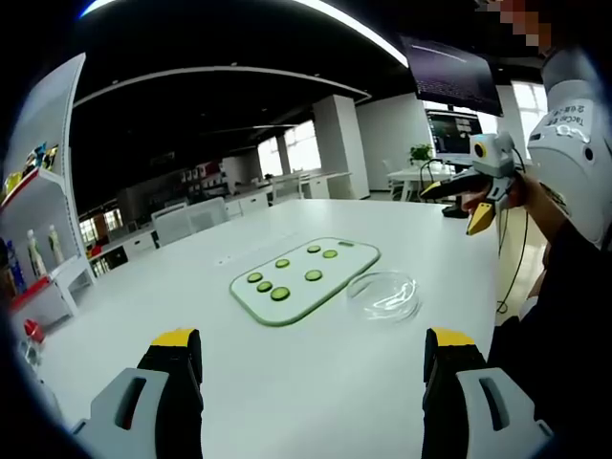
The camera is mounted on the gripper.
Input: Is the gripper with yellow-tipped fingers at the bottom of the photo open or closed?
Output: It is open.
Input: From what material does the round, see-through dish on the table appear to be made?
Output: It appears to be made of clear plastic or glass.
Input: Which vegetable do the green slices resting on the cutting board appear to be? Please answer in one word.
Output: Cucumber
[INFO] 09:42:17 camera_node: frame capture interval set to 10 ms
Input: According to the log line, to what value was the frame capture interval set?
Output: The frame capture interval was set to 10 ms.
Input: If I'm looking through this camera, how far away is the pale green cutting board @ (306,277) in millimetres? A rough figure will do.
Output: 360 mm.
